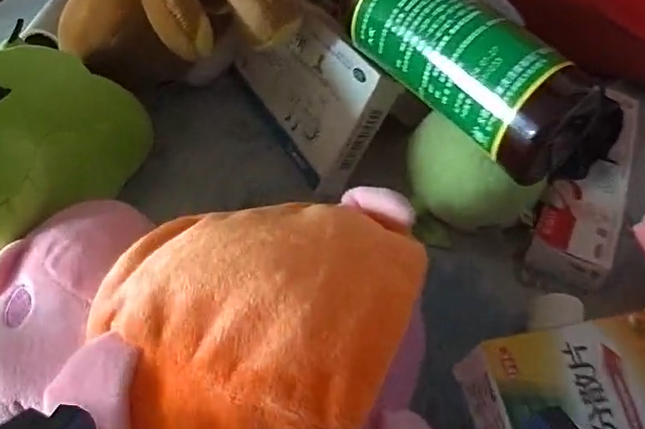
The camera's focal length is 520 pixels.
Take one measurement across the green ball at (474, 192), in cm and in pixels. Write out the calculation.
True size ≈ 6.0 cm
Opposite edges: (408, 147), (518, 222)
Size in pixels = sqrt((518 - 408)^2 + (222 - 147)^2) = 133 px
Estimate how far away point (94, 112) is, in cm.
21.1
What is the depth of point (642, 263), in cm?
21.4
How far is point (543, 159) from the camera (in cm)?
16.7
